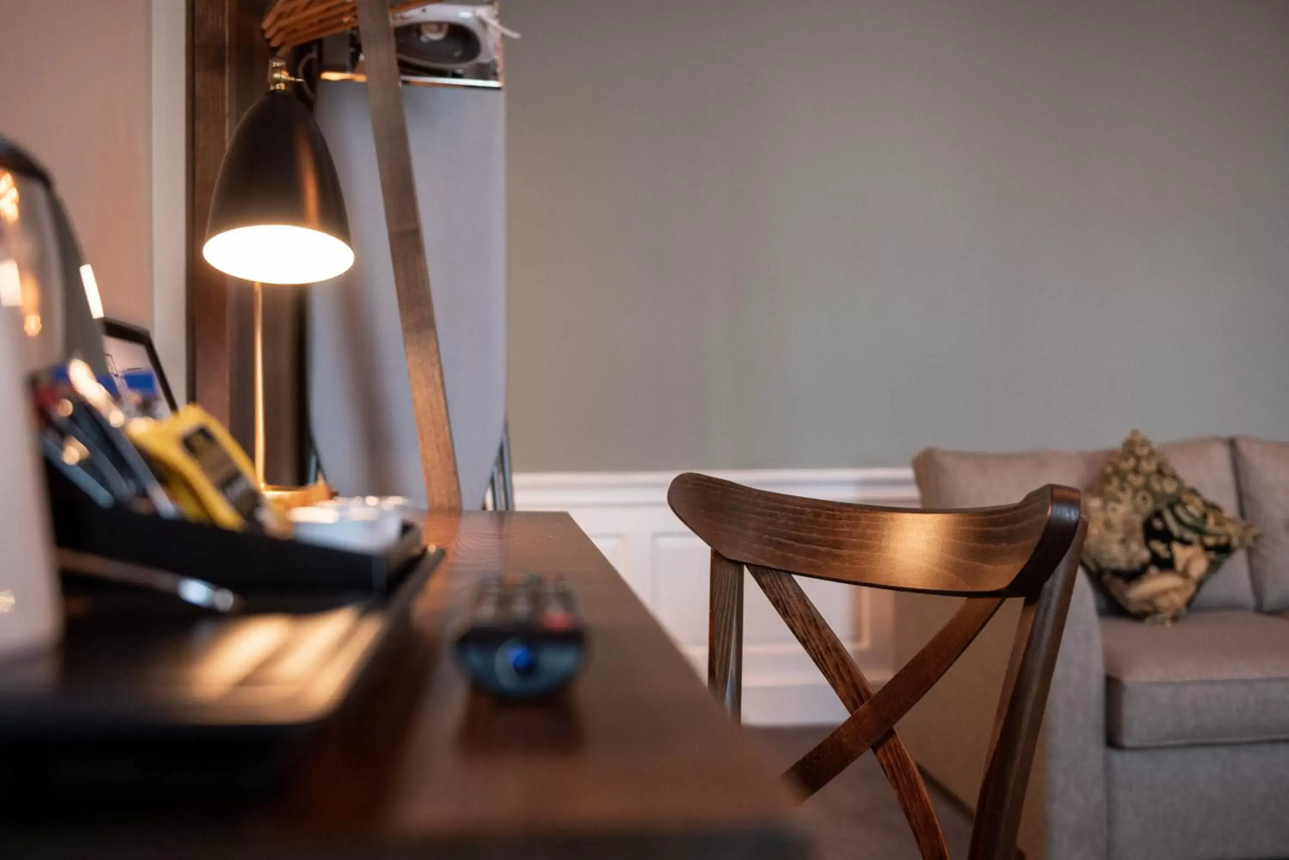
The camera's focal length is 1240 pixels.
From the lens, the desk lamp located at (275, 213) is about one hundred thirty-four centimetres away.
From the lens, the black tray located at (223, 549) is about seventy-seven centimetres away.
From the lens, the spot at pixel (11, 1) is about one hundred thirty-two centimetres away.
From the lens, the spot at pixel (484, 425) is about one hundred ninety-two centimetres away.
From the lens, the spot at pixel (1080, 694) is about two hundred centimetres away.
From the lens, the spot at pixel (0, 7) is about one hundred thirty-one centimetres away.
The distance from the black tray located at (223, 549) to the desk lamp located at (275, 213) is sixty-seven centimetres.
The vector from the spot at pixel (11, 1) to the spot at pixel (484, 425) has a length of eighty-six centimetres.
